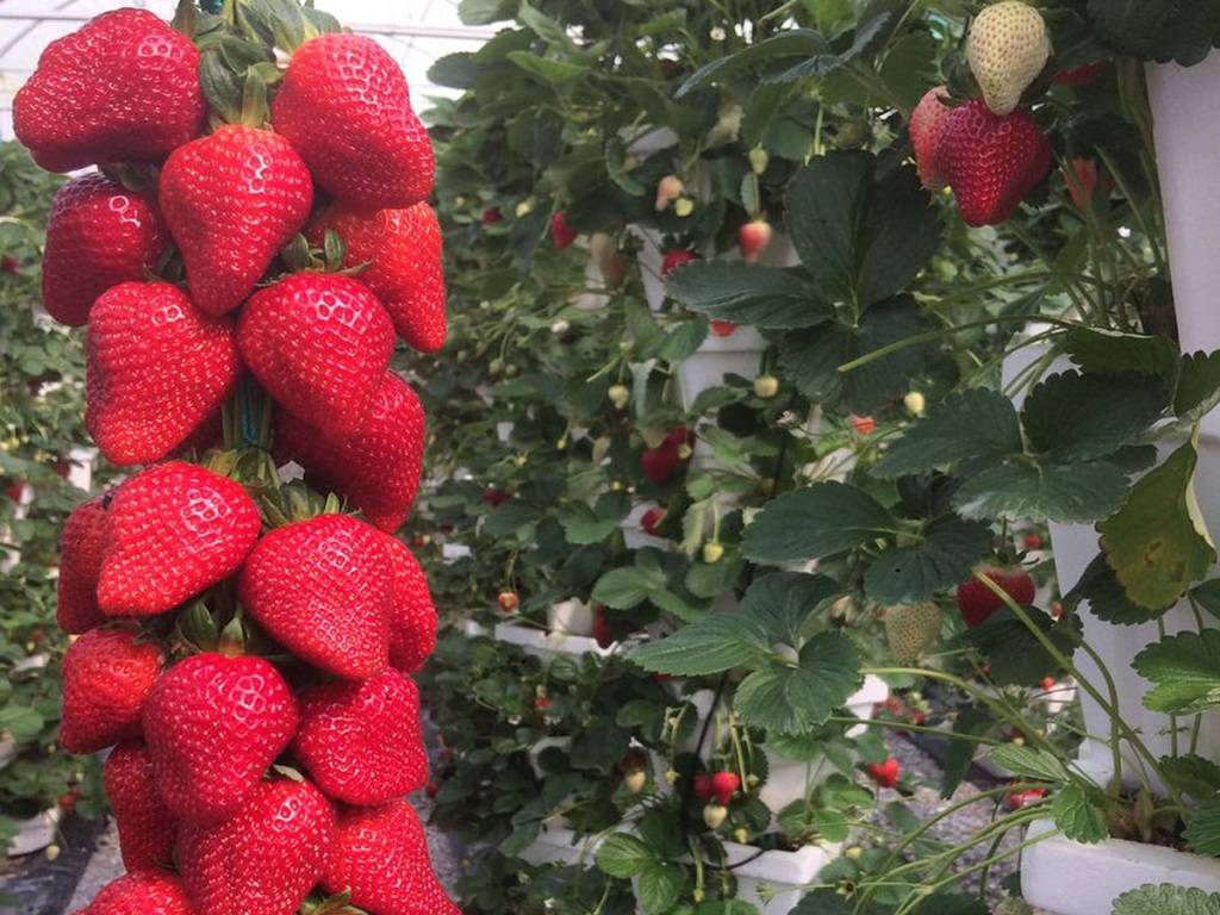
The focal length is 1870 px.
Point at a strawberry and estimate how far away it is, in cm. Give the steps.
Position in the image: (234, 210)
Edge pixels: (209, 312), (255, 130)
Apparent span = sqrt((255 - 209)^2 + (312 - 130)^2) = 188 px
True span: about 5.0 cm
Distance from the camera = focal length * true span / apparent span = 1870 * 5.0 / 188 = 49.7 cm
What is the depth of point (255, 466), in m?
0.524
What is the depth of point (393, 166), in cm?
50.9
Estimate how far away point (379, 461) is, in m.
0.544
